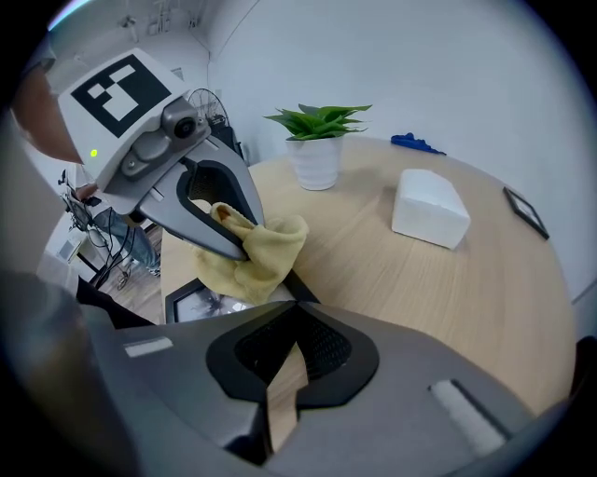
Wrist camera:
From the viewpoint of this photo, the spot at pixel (382, 201) is 0.217 m away.
The distance separating the spot at pixel (363, 274) and the spot at pixel (382, 201) is roughly 0.149 m.
Of the spot at pixel (363, 274) and the spot at pixel (317, 125), the camera is closer to the spot at pixel (363, 274).
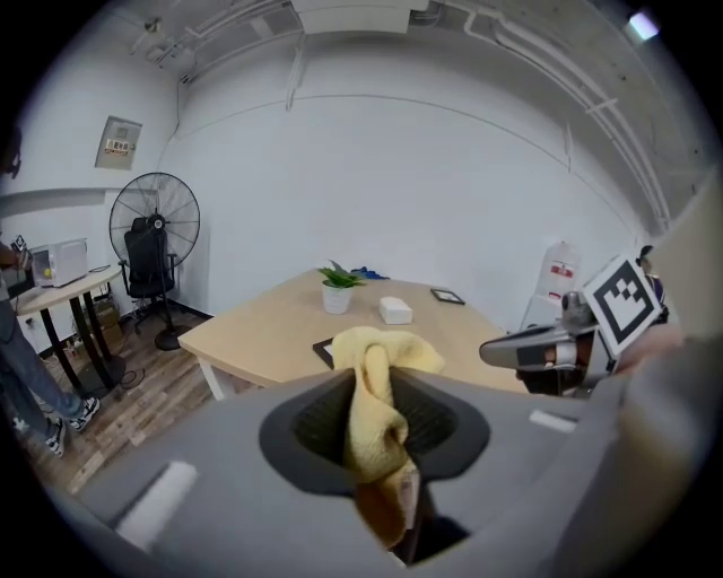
From the viewpoint of this photo, the spot at pixel (308, 182) is 1.070 m away.
The distance separating the spot at pixel (407, 245) and the spot at pixel (319, 222) is roughly 0.641 m.
Of the spot at pixel (319, 222) and the spot at pixel (325, 309), the camera is closer to the spot at pixel (325, 309).
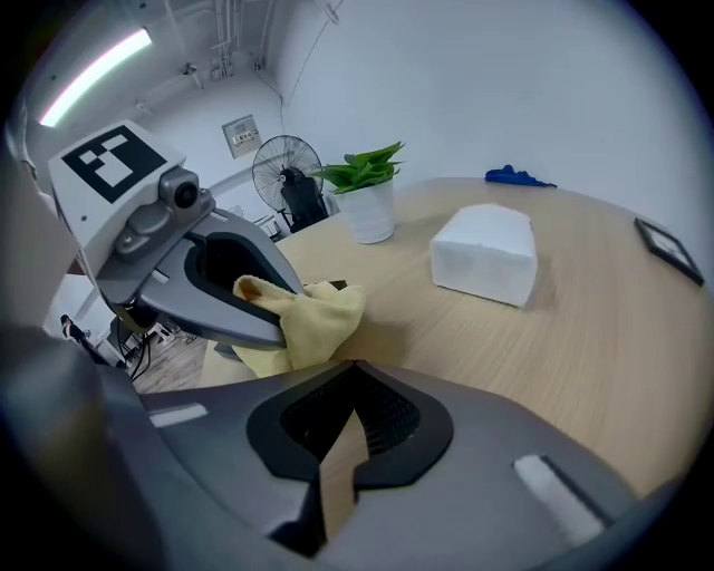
From the viewpoint of this photo, the spot at pixel (507, 236) is 0.108 m away.
The distance separating the spot at pixel (340, 270) and the spot at pixel (507, 236) is roughly 0.206 m.
Of the spot at pixel (231, 375) and the spot at pixel (348, 173), the camera is closer to the spot at pixel (231, 375).
